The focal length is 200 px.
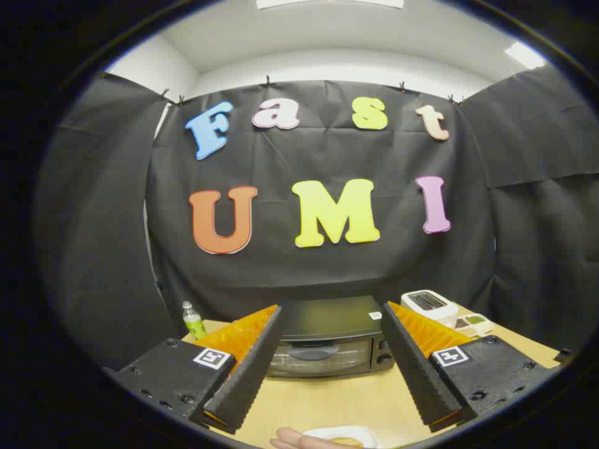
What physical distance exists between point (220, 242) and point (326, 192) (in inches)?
19.54

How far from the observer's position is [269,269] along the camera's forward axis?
2.534 feet

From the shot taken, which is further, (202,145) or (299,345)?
(202,145)

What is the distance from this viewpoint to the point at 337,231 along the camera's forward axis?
79.0 centimetres

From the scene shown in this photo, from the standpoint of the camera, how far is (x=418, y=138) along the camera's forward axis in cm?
84.4

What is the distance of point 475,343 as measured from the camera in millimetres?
49

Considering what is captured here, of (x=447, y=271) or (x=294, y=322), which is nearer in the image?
(x=294, y=322)

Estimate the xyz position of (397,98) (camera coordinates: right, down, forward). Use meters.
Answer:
(0.544, -0.891, 0.900)

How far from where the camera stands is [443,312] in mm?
380

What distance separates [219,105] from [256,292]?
1.130 m

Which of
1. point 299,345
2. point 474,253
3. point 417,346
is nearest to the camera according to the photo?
point 417,346

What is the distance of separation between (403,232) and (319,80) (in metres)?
1.098

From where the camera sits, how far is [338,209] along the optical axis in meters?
0.810

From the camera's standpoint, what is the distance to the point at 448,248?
0.754m

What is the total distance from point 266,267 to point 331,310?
367mm

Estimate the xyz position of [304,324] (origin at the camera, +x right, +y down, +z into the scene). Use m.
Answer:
(0.004, 0.260, 0.414)

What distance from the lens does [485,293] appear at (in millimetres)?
695
